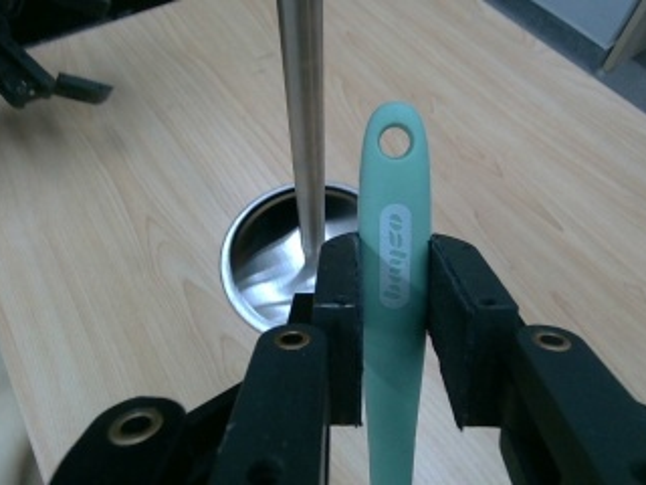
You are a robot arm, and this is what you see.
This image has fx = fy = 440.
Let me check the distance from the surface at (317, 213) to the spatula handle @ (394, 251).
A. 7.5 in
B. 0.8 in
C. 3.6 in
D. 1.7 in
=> A. 7.5 in
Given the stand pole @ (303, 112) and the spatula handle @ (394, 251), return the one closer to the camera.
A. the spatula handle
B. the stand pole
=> A. the spatula handle
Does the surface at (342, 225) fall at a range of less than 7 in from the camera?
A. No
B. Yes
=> A. No
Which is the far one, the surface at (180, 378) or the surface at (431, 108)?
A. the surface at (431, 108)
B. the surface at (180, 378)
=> A. the surface at (431, 108)
